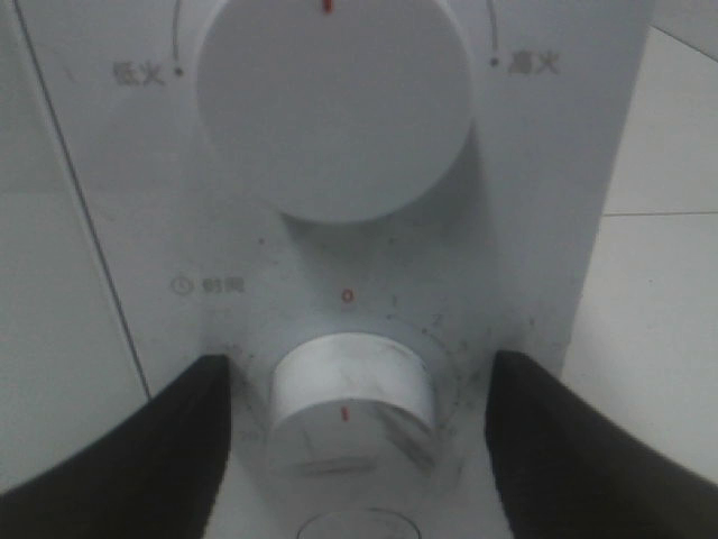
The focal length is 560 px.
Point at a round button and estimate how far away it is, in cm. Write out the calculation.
Position in the image: (334, 111)
Opposite edges: (199, 111), (470, 111)
Apparent size = 470 - 199 = 271 px
Physical size ≈ 3.5 cm
Distance from the camera = focal length * physical size / apparent size = 560 * 3.5 / 271 = 7.2 cm
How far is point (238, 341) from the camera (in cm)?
11.7
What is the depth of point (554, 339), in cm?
11.8
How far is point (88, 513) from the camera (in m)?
0.064
